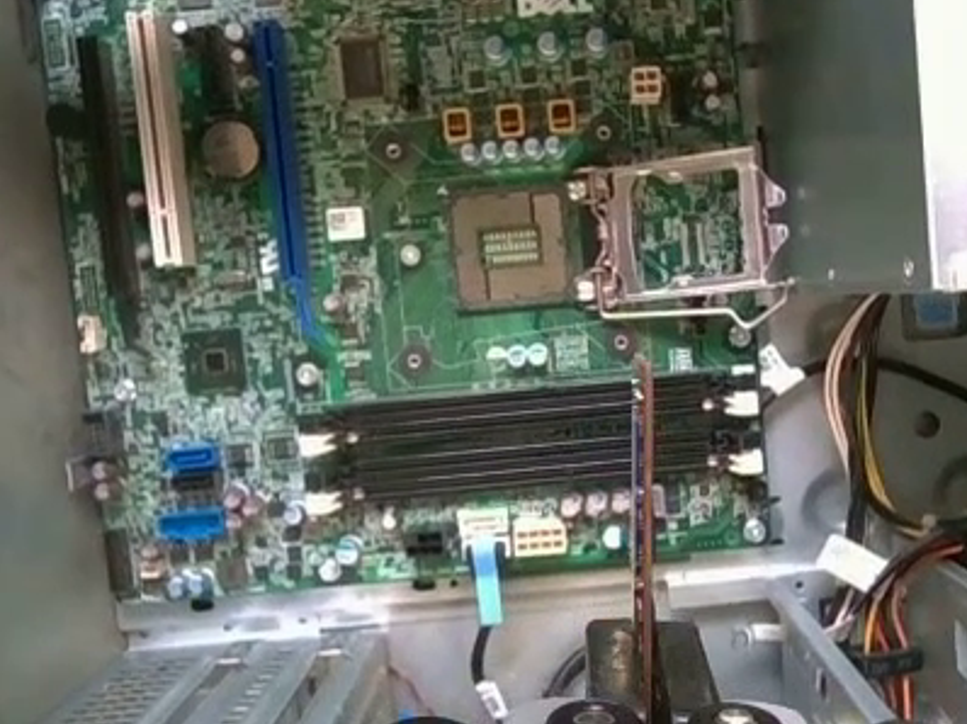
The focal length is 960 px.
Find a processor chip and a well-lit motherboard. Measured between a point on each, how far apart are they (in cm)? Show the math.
Processor chip: at (506, 234), depth ≈ 34.4 cm
Well-lit motherboard: at (348, 280), depth ≈ 34.6 cm
Difference across the image ≈ 5.9 cm
Depth difference = 34.6 - 34.4 = 0.2 cm
Straight-line distance = √(difference across the image² + depth difference²) = √(5.9² + 0.2²) = 5.9 cm
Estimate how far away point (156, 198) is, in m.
0.327
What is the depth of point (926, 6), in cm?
20.2
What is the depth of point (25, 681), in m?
0.298
